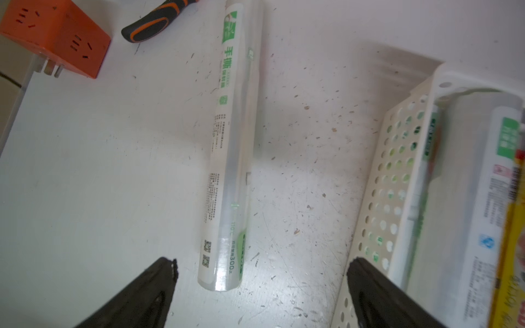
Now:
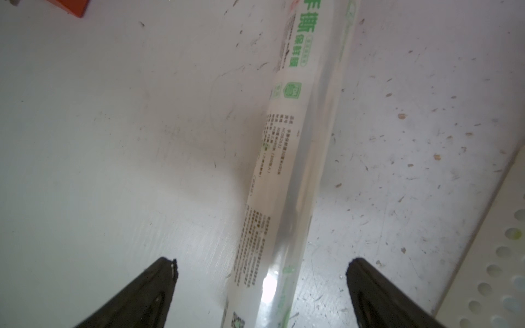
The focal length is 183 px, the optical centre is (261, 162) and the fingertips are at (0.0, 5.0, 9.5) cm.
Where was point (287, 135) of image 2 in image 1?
[223, 125]
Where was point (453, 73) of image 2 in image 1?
[334, 77]
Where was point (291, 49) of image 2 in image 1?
[221, 78]
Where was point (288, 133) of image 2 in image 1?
[223, 123]
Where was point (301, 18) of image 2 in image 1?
[224, 61]
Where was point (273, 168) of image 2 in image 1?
[218, 145]
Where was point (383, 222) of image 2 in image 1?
[307, 178]
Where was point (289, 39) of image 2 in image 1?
[220, 73]
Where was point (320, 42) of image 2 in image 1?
[234, 72]
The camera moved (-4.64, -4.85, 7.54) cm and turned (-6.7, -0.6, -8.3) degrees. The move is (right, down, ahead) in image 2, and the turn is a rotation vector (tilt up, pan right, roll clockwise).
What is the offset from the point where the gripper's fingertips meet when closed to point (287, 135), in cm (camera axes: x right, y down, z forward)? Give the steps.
Match in image 1: (223, 125)
Lens distortion: small
Corrected for the turn = (223, 125) rotated by (6.7, 0.6, 8.3) degrees = (231, 97)
Shift in x = 231 - 287 = -56 px
Pixels from centre = 231 - 261 = -30 px
Depth = (focal length · move right - pixels from centre · move ahead) / shift = (183 · (-4.64) - (-30) · 7.54) / (-56) = (-849.12 - (-226.2)) / (-56) = -622.92 / (-56) = 11.1 cm
Right of the camera ≈ 1.5 cm
Down from the camera ≈ -1.5 cm
Offset = (right, down, depth) - fingertips = (1.5, -1.5, 11.1) - (0.0, 5.0, 9.5) = (1.5, -6.5, 1.6) cm
Between the fingers? no
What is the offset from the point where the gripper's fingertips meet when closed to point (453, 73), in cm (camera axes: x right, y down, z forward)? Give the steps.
Match in image 1: (334, 77)
Lens distortion: small
Corrected for the turn = (334, 77) rotated by (6.7, 0.6, 8.3) degrees = (355, 62)
Shift in x = 355 - 453 = -98 px
Pixels from centre = 355 - 261 = 94 px
Depth = (focal length · move right - pixels from centre · move ahead) / shift = (183 · (-4.64) - 94 · 7.54) / (-98) = (-849.12 - 708.76) / (-98) = -1557.88 / (-98) = 15.9 cm
Right of the camera ≈ 16.7 cm
Down from the camera ≈ -7.3 cm
Offset = (right, down, depth) - fingertips = (16.7, -7.3, 15.9) - (0.0, 5.0, 9.5) = (16.7, -12.3, 6.4) cm
Between the fingers? no
